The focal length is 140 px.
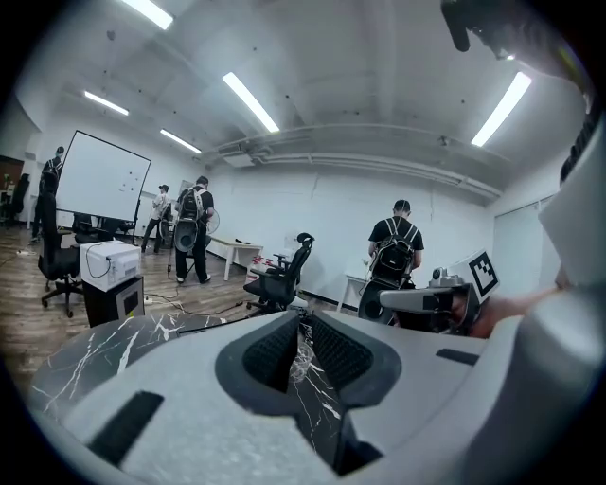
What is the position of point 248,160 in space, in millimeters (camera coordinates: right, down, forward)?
(-1517, -2246, 3508)

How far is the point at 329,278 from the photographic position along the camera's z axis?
113.32 inches

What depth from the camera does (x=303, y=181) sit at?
3.293m

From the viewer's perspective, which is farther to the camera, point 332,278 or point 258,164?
point 258,164

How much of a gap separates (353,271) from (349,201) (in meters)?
1.451

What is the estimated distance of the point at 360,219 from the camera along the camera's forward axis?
2.767 metres

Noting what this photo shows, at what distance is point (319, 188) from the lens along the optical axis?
3.134m

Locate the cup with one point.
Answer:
(301,356)

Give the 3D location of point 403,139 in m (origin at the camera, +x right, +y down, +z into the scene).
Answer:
(2.055, -2.089, 2.198)

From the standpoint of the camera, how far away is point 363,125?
5.950 feet

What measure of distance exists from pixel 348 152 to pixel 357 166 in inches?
28.01

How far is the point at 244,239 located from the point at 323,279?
2.335 metres

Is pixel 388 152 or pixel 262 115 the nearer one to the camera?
pixel 262 115

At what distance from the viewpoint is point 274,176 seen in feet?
11.877

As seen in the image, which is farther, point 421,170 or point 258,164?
point 258,164

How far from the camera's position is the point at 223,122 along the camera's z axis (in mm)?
2702

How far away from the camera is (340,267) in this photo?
2.817 meters

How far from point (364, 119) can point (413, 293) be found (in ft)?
11.723
